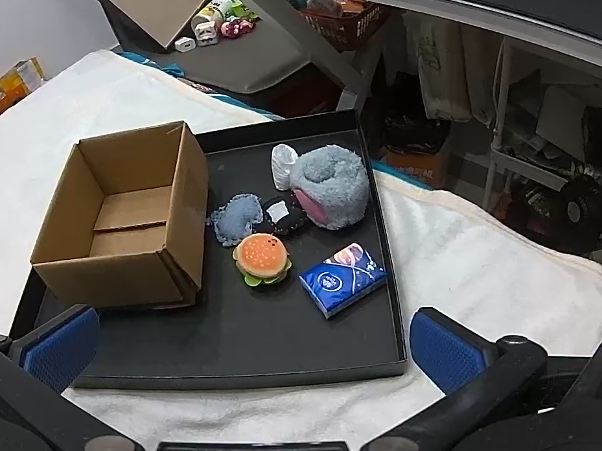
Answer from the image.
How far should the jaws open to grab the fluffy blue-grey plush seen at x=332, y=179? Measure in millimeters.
The true width of the fluffy blue-grey plush seen at x=332, y=179 is 76 millimeters.
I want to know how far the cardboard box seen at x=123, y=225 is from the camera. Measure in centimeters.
The cardboard box seen at x=123, y=225 is at a depth of 57.5 centimeters.
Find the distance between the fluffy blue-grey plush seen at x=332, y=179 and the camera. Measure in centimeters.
The fluffy blue-grey plush seen at x=332, y=179 has a depth from the camera of 48.9 centimeters.
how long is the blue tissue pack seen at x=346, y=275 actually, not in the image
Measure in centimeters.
From one end to the other, the blue tissue pack seen at x=346, y=275 is roughly 7.2 centimeters.
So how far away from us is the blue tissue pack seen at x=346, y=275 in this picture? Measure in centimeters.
The z-distance from the camera to the blue tissue pack seen at x=346, y=275 is 44.6 centimeters.
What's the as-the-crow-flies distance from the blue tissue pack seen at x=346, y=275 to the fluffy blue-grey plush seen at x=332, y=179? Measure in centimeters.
The actual distance between the blue tissue pack seen at x=346, y=275 and the fluffy blue-grey plush seen at x=332, y=179 is close to 10.2 centimeters.
